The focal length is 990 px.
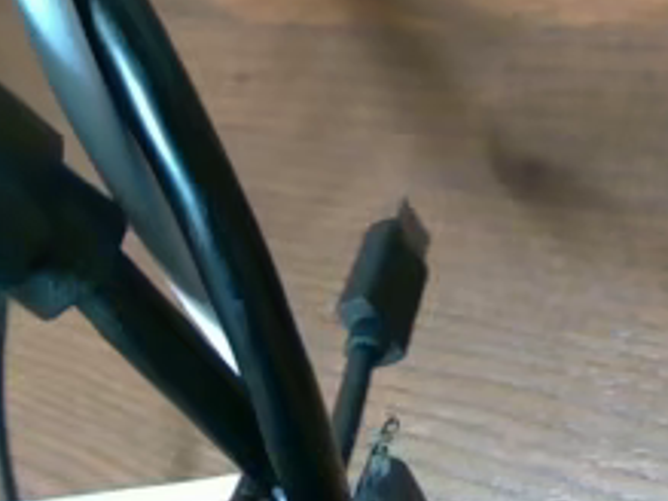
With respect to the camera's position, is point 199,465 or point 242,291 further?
point 199,465

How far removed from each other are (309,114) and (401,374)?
0.074m

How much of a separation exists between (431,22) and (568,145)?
0.050 m

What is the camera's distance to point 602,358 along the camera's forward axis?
0.694 feet

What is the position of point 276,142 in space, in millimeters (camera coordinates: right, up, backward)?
(-16, 29, -266)

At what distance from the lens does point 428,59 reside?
246mm

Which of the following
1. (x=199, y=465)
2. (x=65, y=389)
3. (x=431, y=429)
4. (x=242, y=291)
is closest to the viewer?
(x=242, y=291)

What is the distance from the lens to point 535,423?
217 mm

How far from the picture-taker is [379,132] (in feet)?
0.819

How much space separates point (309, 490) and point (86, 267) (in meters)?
0.031

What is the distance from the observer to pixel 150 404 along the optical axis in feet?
0.891

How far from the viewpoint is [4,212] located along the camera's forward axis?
0.317 ft

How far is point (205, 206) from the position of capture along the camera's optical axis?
0.093m

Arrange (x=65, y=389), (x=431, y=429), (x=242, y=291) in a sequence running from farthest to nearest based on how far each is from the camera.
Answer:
(x=65, y=389), (x=431, y=429), (x=242, y=291)

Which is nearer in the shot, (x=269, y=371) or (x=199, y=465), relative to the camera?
(x=269, y=371)

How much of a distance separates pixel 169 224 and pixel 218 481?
6.73 inches

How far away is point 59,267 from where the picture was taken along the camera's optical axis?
100 mm

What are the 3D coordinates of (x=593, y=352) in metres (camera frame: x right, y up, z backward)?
(0.055, -0.021, -0.213)

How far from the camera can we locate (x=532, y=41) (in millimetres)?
233

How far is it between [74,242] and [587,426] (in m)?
0.141

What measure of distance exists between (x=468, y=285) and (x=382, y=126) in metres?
0.047

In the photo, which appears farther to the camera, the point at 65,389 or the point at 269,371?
the point at 65,389

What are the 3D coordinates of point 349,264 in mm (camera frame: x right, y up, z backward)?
(4, -3, -248)
